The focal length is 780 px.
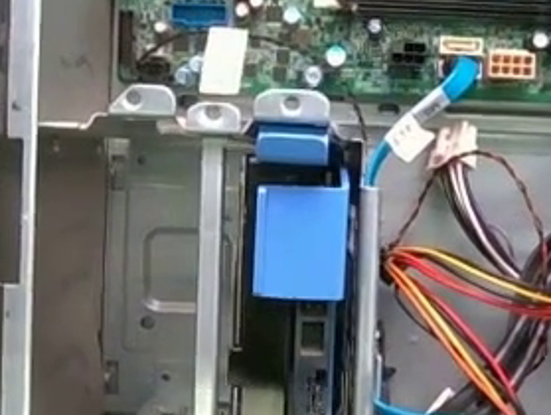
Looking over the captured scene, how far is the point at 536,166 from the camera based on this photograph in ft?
1.07

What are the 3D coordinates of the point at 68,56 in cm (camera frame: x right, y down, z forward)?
(-6.9, -5.1, 26.5)

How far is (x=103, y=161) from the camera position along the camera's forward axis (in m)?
0.33

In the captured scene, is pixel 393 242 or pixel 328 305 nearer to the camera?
pixel 328 305

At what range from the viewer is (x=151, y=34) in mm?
319

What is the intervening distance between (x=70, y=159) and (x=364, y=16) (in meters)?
0.13

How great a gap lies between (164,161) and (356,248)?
162 millimetres

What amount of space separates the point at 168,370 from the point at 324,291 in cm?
17.8

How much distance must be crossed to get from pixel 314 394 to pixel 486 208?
16.6cm

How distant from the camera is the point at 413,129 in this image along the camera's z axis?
265 mm

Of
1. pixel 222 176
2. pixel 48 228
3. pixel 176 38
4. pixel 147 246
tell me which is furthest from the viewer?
pixel 147 246

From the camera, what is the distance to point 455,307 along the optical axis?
1.034 ft

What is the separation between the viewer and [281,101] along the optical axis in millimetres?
177

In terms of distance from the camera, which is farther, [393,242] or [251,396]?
[393,242]

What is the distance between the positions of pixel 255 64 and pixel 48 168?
0.323 ft

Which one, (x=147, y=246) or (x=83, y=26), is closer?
(x=83, y=26)

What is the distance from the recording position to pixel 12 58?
171 mm

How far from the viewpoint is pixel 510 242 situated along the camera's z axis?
0.33 metres

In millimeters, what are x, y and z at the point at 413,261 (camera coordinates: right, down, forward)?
(50, 19, 279)

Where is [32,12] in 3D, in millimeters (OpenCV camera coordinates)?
(-52, -42, 170)

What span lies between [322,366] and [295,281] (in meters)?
0.02

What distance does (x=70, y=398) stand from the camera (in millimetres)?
280

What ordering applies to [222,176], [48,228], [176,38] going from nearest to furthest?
[222,176] < [48,228] < [176,38]
